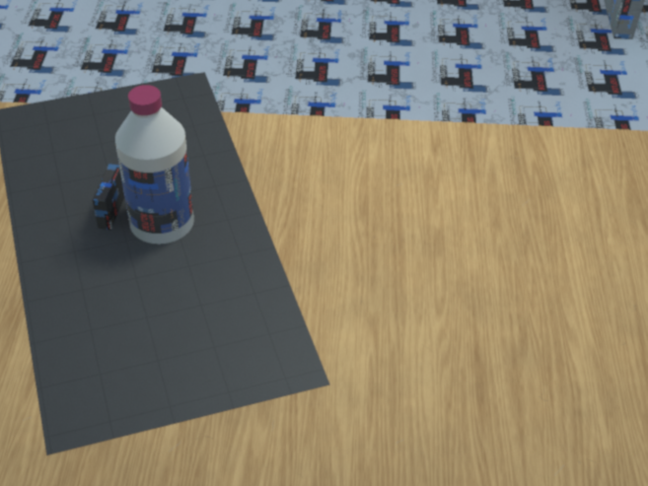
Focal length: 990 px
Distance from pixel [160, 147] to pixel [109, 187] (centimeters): 10.7 cm
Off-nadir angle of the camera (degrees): 44°
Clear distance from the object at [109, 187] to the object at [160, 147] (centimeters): 1.5 cm
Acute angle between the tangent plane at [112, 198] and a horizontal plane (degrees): 89°
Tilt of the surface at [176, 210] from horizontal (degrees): 90°
